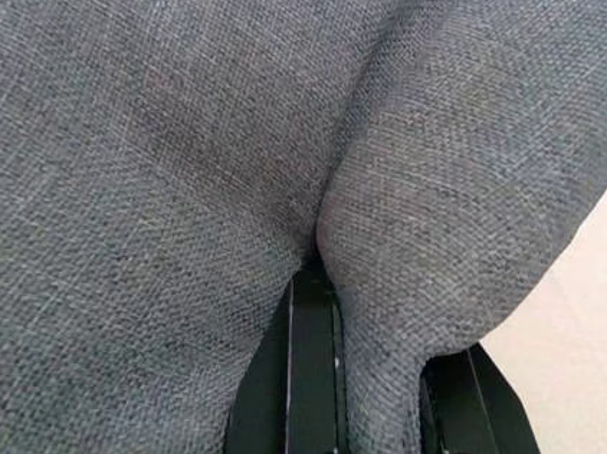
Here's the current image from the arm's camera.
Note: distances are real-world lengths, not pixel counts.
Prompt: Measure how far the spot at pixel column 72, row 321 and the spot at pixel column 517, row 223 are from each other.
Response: 5.6 cm.

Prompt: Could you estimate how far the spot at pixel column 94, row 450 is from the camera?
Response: 7.1 cm.

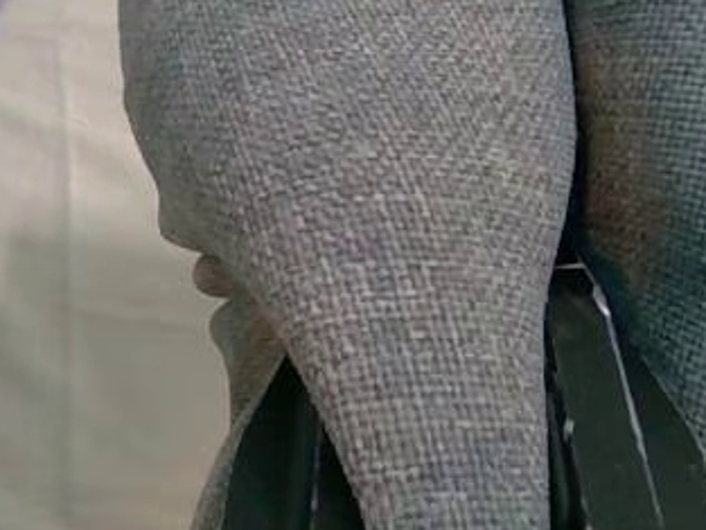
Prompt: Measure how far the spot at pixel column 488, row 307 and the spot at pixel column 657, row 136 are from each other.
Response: 3.0 cm.

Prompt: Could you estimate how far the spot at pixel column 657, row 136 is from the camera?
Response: 8.9 cm.

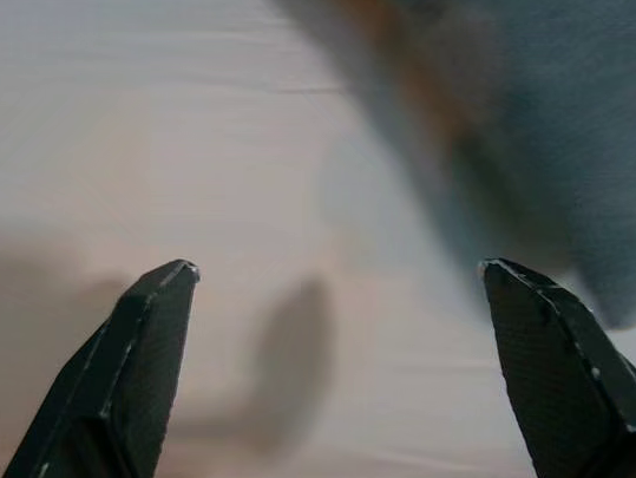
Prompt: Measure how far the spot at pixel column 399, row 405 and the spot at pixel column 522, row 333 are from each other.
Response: 6.9 cm.

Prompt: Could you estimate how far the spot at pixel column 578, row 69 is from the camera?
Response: 12.0 cm.

